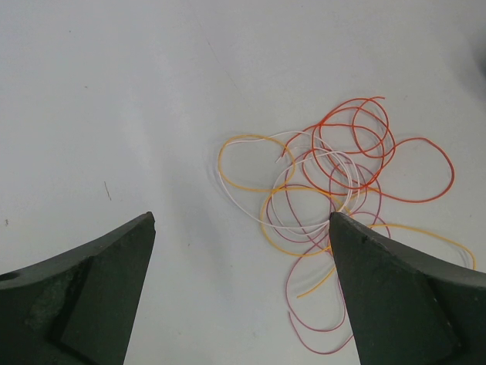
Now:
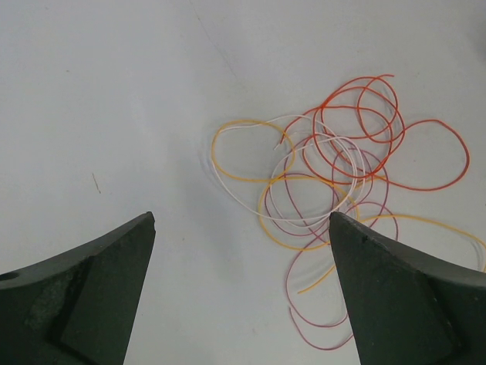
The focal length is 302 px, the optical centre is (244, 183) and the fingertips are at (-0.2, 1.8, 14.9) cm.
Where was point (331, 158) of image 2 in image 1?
[328, 170]
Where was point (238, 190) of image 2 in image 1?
[242, 199]
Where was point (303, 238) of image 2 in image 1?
[302, 245]
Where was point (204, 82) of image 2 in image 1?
[211, 100]
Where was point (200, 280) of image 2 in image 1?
[203, 284]
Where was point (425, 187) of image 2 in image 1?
[415, 199]
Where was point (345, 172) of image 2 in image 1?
[342, 183]
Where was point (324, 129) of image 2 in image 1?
[322, 144]
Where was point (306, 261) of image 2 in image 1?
[305, 266]
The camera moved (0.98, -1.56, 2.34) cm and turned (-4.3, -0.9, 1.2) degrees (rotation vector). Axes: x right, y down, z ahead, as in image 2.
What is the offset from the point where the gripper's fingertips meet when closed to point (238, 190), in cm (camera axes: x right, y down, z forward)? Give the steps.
In image 1: (242, 199)
Lens distortion: small
Corrected for the turn = (242, 199) rotated by (4.3, 0.9, -1.2) degrees = (247, 176)
Shift in y = 176 - 190 = -14 px
Pixels from centre = 176 - 183 = -7 px
Depth = (focal length * move down - pixels from centre * move ahead) / shift = (302 * (-1.56) - (-7) * 2.34) / (-14) = (-471.12 - (-16.38)) / (-14) = -454.74 / (-14) = 32.5 cm
Right of the camera = (x - centre x) * depth / focal length = (238 - 244) * 32.5 / 302 = -0.6 cm
Down from the camera = (y - centre y) * depth / focal length = (190 - 183) * 32.5 / 302 = 0.8 cm
From the fingertips = (right, down, depth) - fingertips = (-0.6, 0.8, 32.5) - (-0.2, 1.8, 14.9) = (-0.4, -1.0, 17.6) cm
Would closing now pinch that exact spot? no
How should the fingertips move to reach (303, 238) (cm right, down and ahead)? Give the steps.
In image 1: (302, 245)
Lens distortion: small
Corrected for the turn = (302, 245) rotated by (4.3, 0.9, -1.2) degrees = (307, 221)
Shift in y = 221 - 238 = -17 px
Pixels from centre = 221 - 183 = 38 px
Depth = (focal length * move down - pixels from centre * move ahead) / shift = (302 * (-1.56) - 38 * 2.34) / (-17) = (-471.12 - 88.92) / (-17) = -560.04 / (-17) = 32.9 cm
Right of the camera = (x - centre x) * depth / focal length = (303 - 244) * 32.9 / 302 = 6.4 cm
Down from the camera = (y - centre y) * depth / focal length = (238 - 183) * 32.9 / 302 = 6.0 cm
From the fingertips = (right, down, depth) - fingertips = (6.4, 6.0, 32.9) - (-0.2, 1.8, 14.9) = (6.6, 4.2, 18.0) cm
Would closing now pinch that exact spot? no
